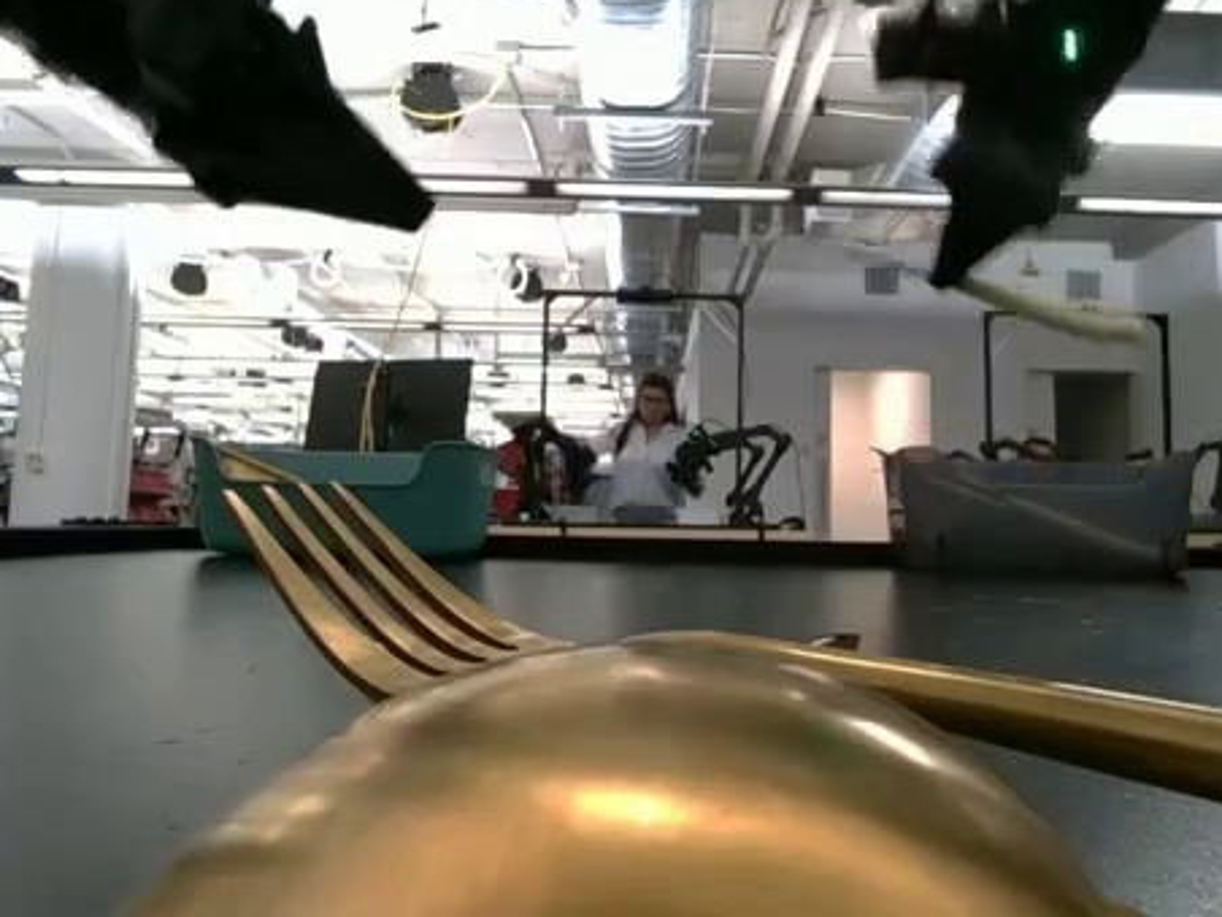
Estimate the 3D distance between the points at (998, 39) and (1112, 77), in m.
0.05
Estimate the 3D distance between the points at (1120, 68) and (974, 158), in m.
0.09
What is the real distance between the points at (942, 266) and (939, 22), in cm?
12.1
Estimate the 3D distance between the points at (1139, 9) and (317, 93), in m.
0.32
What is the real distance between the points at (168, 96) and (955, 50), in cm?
30.8
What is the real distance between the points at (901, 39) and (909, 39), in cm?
0.3
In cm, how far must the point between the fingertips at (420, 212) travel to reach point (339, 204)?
3.5
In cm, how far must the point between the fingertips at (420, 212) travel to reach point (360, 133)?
4.4
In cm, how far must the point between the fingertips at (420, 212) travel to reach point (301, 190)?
5.0
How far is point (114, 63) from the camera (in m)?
0.31
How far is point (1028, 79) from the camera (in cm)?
37.9
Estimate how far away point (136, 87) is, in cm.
30.7
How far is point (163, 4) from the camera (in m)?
0.25
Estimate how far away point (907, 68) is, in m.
0.40
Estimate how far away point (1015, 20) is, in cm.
38.0
